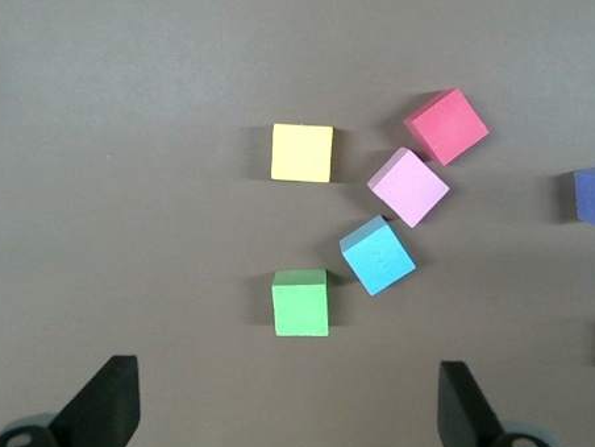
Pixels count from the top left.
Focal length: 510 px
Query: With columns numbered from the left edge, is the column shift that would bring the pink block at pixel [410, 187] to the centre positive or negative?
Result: negative
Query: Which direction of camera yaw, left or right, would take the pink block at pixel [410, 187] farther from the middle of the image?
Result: left
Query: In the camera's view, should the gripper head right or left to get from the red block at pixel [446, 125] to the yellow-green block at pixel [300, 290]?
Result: left
